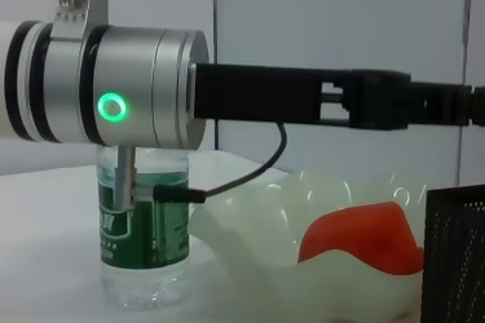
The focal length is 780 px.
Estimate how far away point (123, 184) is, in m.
0.410
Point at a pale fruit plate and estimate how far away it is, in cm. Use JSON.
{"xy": [278, 251], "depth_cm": 59.7}
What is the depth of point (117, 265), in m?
0.509
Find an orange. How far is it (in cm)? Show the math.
Position in the image: (369, 231)
Opposite edges: (303, 238), (414, 238)
Apparent size = 414 − 303 = 111 px
True size ≈ 7.3 cm
Depth = focal length × true size ÷ apparent size = 780 × 7.3 ÷ 111 = 51.3 cm
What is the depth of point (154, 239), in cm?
50.2
